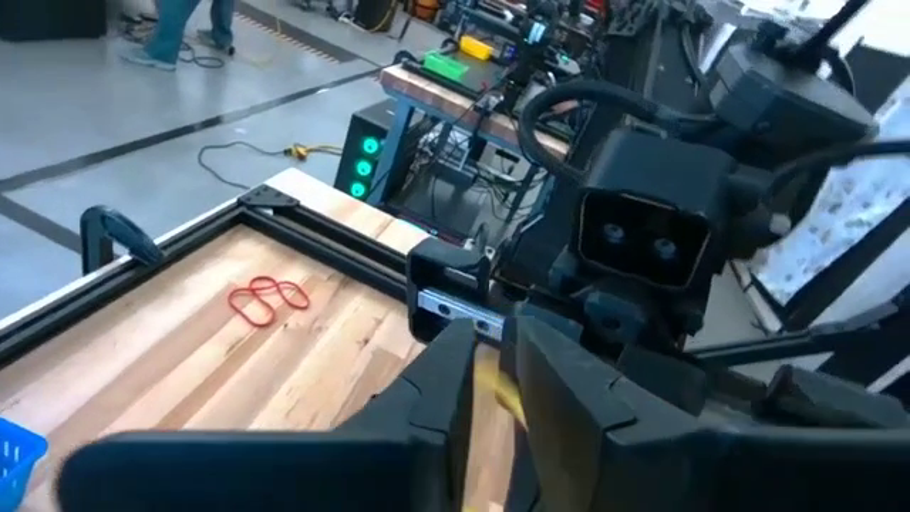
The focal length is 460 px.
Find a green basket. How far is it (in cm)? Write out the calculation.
Pixel: (441, 64)
Edge pixels: (423, 57), (464, 74)
Size in the image = √((464 - 423)² + (74 - 57)²) = 44 px
Physical size ≈ 16.1 cm
Distance = focal length × physical size / size in the image = 460 × 16.1 / 44 = 168.3 cm
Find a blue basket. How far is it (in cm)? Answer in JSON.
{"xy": [23, 445], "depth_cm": 28.1}
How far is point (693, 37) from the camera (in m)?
0.37
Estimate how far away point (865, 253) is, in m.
2.56
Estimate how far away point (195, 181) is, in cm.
210.5
